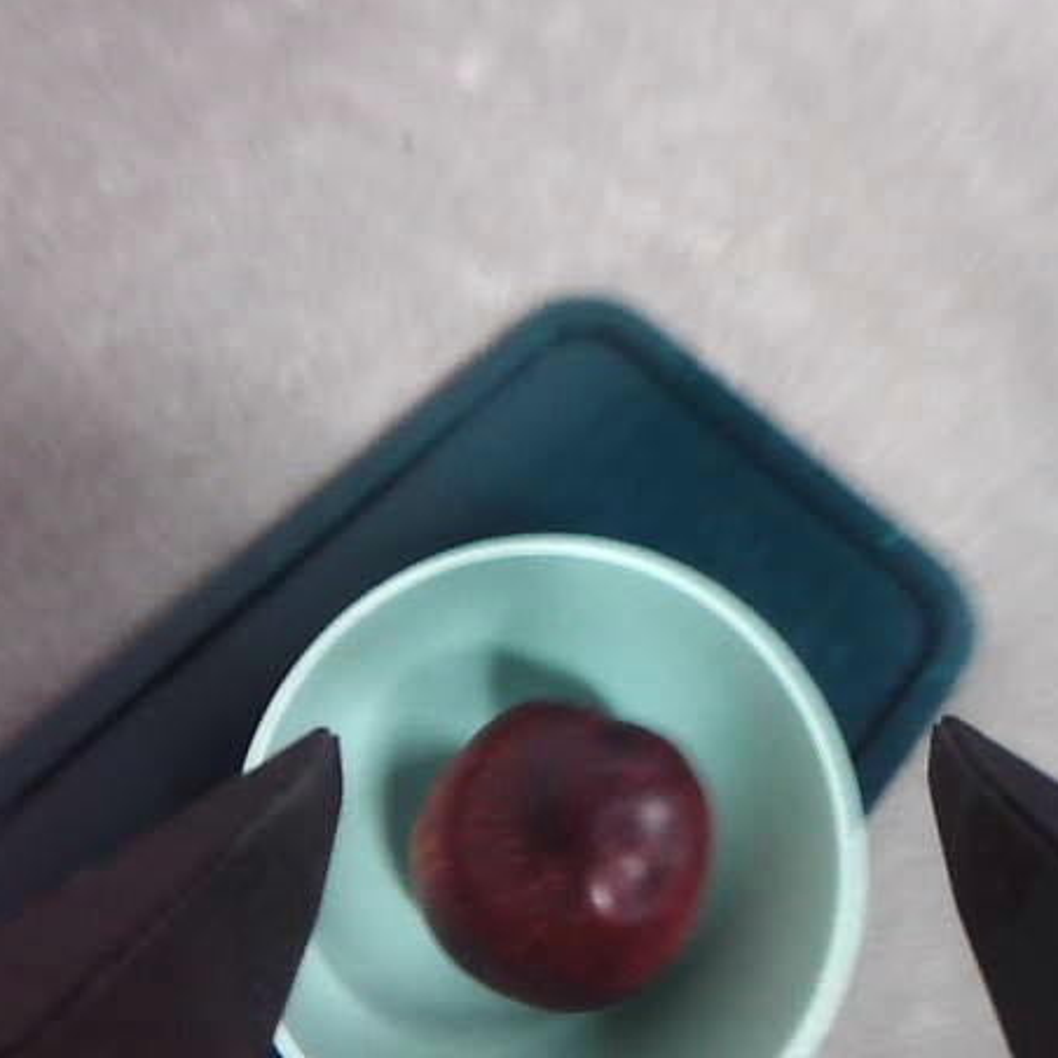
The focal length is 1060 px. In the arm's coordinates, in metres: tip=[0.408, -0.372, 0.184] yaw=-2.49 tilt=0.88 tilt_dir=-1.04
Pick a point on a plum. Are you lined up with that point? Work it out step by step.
Plum: at (558, 855)
Where the gripper would land if lowered vertically: (577, 888)
Error right in the picture ~ -0.004 m
Error up in the picture ~ 0.005 m
Picture right, in the arm's axes = (cos(yaw), sin(yaw)) = (cos(-2.49), sin(-2.49)) = (-0.795, -0.606)
Picture up, in the arm's axes = (-sin(yaw), cos(yaw)) = (0.606, -0.795)
Move = error right * picture right + error up * picture up = -0.004 * (-0.795, -0.606) + 0.005 * (0.606, -0.795) = (0.006, -0.002) m
Goal = tip + move = (0.408, -0.372) + (0.006, -0.002) = (0.414, -0.374) m
Distance to move = sqrt(0.006**2 + (-0.002)**2) = 0.006 m
Lined up (within 0.02 m)? 0.006 < 0.02, so yes
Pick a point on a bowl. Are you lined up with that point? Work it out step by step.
Bowl: at (787, 874)
Where the gripper would land if lowered vertically: (577, 888)
Error right in the picture ~ 0.047 m
Error up in the picture ~ 0.007 m
Picture right, in the arm's axes = (cos(yaw), sin(yaw)) = (cos(-2.49), sin(-2.49)) = (-0.795, -0.606)
Picture up, in the arm's axes = (-sin(yaw), cos(yaw)) = (0.606, -0.795)
Move = error right * picture right + error up * picture up = 0.047 * (-0.795, -0.606) + 0.007 * (0.606, -0.795) = (-0.033, -0.034) m
Goal = tip + move = (0.408, -0.372) + (-0.033, -0.034) = (0.375, -0.406) m
Distance to move = sqrt((-0.033)**2 + (-0.034)**2) = 0.047 m
Lined up (within 0.02 m)? 0.047 >= 0.02, so no
